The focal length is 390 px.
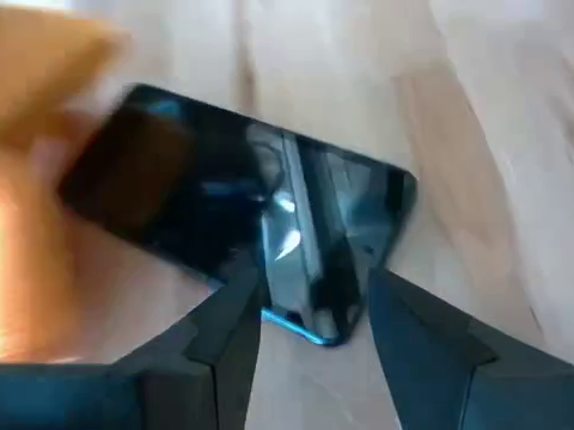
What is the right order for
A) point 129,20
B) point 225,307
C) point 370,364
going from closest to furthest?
point 225,307, point 370,364, point 129,20

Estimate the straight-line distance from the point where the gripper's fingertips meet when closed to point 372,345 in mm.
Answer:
42

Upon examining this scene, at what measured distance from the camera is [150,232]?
0.164 m

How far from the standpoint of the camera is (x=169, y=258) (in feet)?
0.520

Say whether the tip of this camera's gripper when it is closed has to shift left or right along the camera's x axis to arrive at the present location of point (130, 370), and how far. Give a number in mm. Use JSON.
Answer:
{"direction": "left", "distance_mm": 22}

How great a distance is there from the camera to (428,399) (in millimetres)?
71

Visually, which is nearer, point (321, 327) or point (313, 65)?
point (321, 327)

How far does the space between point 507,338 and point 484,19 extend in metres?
0.176

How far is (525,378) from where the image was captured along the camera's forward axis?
4.8cm

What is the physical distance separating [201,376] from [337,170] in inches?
4.68

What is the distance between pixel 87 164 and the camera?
0.183 meters

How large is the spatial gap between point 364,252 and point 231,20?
0.520ft

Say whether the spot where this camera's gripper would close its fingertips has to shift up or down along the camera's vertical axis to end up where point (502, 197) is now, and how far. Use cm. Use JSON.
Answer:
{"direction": "up", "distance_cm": 2.7}

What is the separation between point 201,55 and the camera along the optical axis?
0.698 feet

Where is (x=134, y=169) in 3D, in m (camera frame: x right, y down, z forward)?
(-0.071, -0.021, 0.178)

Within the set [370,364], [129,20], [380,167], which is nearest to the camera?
[370,364]

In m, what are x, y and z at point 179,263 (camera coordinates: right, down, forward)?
(-0.044, 0.020, 0.157)

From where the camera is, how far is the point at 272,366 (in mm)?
138

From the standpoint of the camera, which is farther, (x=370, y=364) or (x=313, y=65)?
(x=313, y=65)

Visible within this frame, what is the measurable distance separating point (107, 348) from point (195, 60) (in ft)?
0.501

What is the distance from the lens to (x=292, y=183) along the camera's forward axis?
6.32 inches

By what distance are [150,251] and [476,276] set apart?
0.128 m

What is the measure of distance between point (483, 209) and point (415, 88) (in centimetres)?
6.5

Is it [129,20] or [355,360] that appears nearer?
[355,360]

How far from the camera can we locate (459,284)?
0.139 metres

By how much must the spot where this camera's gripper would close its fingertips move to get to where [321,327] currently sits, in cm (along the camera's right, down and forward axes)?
(0.4, 2.0, 2.7)

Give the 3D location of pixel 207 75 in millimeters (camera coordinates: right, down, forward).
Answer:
(-43, -74, 206)
